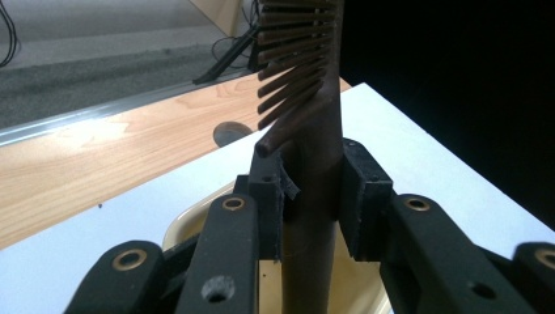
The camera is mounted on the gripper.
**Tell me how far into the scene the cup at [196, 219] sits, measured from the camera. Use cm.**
about 22.5cm

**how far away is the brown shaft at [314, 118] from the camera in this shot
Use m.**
about 0.084m

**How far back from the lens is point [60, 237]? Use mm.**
about 192mm

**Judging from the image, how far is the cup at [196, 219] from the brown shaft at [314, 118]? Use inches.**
about 6.7in

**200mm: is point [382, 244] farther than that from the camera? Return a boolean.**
false

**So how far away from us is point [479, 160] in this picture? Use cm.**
about 92.4cm

